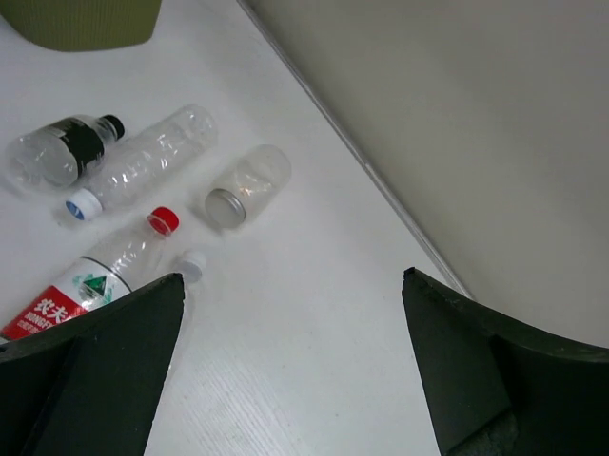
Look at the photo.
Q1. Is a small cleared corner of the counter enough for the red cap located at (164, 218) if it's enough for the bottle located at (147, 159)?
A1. yes

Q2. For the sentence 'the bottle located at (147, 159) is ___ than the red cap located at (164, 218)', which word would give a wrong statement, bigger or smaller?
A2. smaller

